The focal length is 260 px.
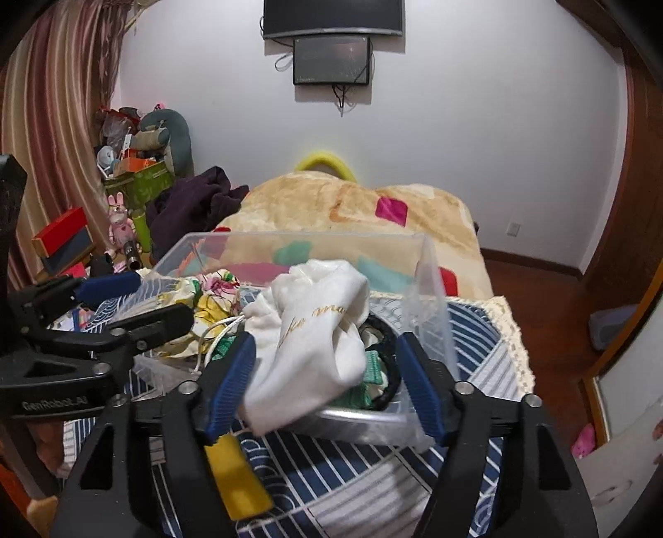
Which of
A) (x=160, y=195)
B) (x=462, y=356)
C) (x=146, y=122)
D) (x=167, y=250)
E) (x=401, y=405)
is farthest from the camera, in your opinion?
(x=146, y=122)

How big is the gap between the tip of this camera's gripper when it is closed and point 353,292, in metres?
0.031

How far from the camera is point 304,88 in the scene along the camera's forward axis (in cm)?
113.2

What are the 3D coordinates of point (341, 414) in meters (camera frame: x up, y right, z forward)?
(-0.065, 0.008, 0.106)

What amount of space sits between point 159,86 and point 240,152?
894 millimetres

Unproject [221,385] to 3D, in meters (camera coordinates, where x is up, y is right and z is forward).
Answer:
(-0.037, -0.034, 0.074)

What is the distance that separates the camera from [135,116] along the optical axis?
3.921 feet

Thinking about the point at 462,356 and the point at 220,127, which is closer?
the point at 462,356

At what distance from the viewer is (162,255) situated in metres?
0.621

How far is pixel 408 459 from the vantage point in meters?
0.136

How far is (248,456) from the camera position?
14.5 centimetres

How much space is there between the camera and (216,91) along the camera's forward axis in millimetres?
1181

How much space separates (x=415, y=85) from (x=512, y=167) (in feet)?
2.431

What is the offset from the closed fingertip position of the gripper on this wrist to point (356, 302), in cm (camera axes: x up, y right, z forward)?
(2.1, 1.7, 1.4)

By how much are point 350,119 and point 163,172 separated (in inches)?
46.47

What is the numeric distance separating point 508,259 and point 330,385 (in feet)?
6.149

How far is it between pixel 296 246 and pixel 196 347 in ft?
0.444

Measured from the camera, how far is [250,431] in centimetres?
16.1

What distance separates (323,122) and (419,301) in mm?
1346

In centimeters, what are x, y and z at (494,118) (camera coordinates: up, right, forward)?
(86.5, 94.4, 98.6)

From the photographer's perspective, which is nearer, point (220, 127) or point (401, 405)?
point (401, 405)

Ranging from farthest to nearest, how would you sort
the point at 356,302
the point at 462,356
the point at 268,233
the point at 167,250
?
the point at 167,250, the point at 268,233, the point at 462,356, the point at 356,302

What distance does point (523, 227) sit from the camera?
4.292 feet

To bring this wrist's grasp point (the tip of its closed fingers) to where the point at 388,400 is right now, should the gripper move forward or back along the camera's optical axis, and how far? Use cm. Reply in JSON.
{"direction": "forward", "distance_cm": 2.9}

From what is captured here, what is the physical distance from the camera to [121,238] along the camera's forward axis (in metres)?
0.818

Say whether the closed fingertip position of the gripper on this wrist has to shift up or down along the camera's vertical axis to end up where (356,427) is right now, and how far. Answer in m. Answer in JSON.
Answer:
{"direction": "down", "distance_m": 0.044}
